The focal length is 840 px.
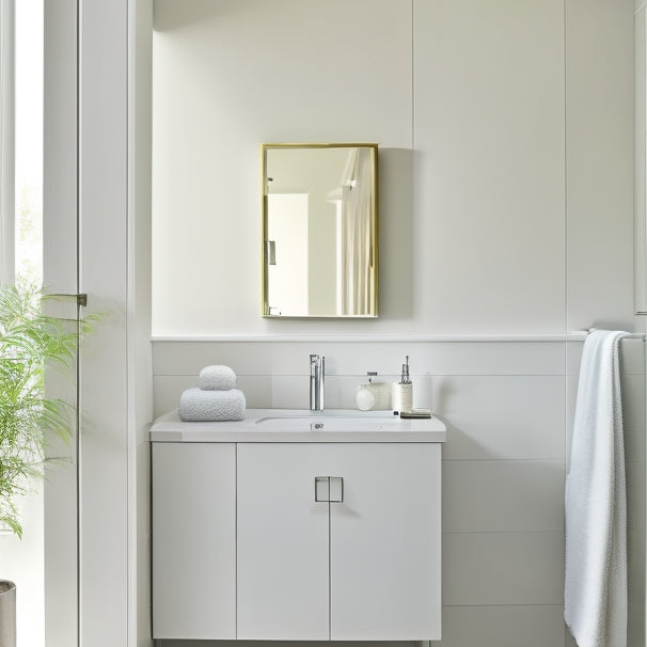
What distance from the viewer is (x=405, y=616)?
2.49m

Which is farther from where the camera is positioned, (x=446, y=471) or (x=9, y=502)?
(x=446, y=471)

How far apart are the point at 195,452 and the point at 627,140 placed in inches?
70.1

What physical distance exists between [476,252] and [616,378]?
2.11 feet

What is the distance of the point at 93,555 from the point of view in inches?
96.9

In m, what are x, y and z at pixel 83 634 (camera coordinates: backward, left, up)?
(-2.46, 0.72, -0.93)

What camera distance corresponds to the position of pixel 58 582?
247 cm

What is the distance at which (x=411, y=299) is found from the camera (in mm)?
2914

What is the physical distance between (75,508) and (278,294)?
0.97 metres

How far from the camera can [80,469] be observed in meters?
2.48

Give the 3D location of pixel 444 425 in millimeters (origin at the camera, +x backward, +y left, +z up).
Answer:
(-2598, -374, -316)

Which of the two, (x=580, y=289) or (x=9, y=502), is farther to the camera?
(x=580, y=289)

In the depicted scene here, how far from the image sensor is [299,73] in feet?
9.57

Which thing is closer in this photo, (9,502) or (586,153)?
(9,502)

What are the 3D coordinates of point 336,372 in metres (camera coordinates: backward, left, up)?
(-2.88, -0.05, -0.17)

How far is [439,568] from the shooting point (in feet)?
8.20

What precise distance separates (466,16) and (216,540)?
75.9 inches

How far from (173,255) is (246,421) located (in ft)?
2.14

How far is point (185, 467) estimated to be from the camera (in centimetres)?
252

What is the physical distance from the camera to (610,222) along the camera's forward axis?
114 inches

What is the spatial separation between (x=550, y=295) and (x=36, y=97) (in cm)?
179
